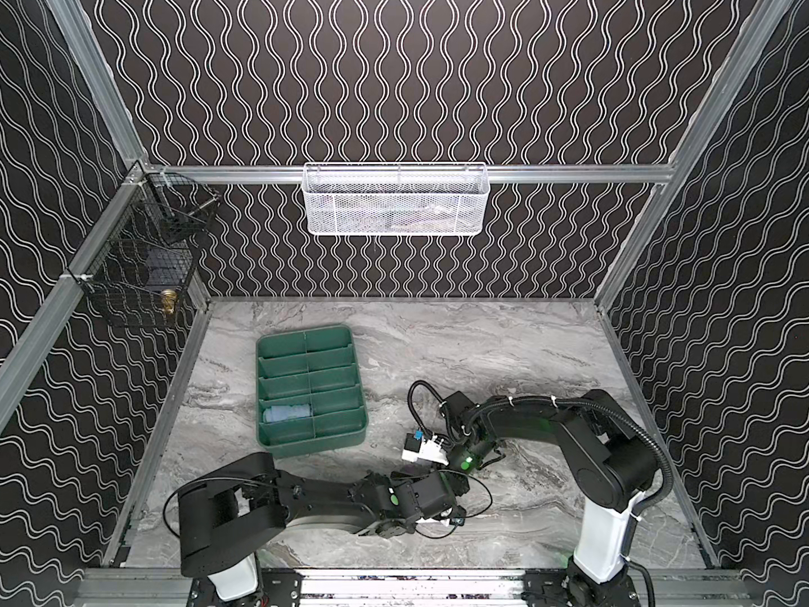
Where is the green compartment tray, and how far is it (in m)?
(317, 367), 1.024 m
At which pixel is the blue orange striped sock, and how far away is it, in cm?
(282, 411), 94.7 cm
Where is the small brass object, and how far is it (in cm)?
(167, 296), 83.1 cm
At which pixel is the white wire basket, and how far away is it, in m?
(404, 199), 1.040 m
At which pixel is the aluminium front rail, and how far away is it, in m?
(357, 599), 0.767 m
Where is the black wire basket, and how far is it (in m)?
(144, 264), 0.939 m
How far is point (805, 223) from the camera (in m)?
0.656
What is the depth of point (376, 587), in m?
0.779
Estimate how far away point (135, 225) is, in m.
0.949
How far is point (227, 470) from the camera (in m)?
0.484
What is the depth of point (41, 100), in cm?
67.1
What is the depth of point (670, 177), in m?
0.940
